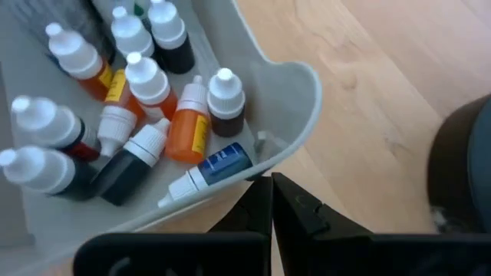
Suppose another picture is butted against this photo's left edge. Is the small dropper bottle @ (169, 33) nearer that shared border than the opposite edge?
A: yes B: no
A
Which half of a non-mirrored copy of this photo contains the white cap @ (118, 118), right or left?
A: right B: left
B
